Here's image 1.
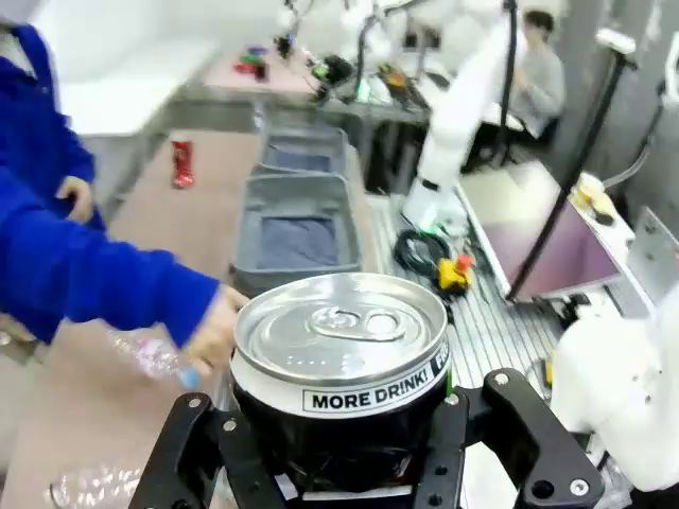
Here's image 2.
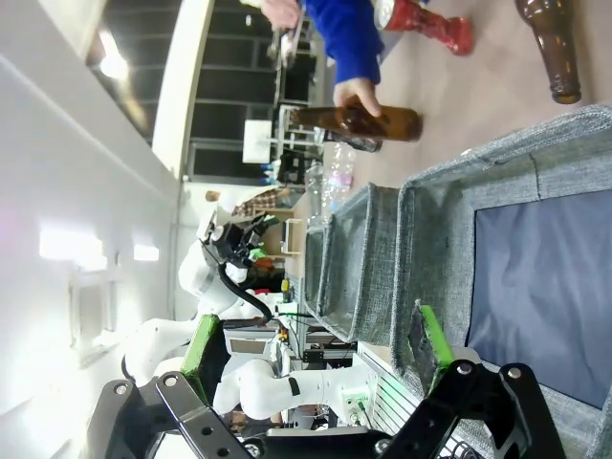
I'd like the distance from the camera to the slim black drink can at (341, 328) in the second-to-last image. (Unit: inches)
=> around 4.2 inches
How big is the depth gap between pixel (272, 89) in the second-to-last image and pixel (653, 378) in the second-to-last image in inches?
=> around 57.8 inches
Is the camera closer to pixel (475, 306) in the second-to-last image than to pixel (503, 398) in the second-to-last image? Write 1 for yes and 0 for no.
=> 0
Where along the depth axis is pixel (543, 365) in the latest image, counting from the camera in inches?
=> around 9.3 inches
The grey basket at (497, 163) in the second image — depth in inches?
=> around 9.8 inches
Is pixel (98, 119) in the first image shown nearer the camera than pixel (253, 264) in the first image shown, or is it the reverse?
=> pixel (253, 264) in the first image shown
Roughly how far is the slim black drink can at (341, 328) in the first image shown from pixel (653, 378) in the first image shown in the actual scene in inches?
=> around 16.6 inches
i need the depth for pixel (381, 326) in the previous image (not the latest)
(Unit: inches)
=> around 4.2 inches
